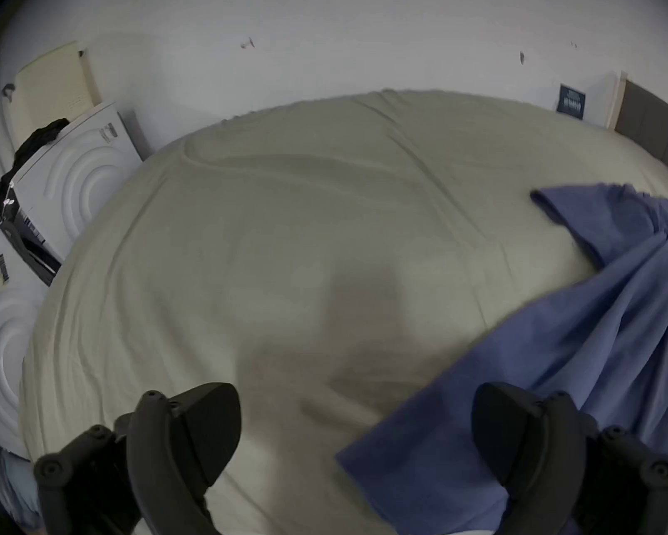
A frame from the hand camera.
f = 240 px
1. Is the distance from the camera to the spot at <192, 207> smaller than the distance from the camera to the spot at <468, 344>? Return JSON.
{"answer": false}
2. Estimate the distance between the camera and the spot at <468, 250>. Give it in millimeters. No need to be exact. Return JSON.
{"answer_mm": 153}
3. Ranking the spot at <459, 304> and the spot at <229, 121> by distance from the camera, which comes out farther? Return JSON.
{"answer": "spot at <229, 121>"}
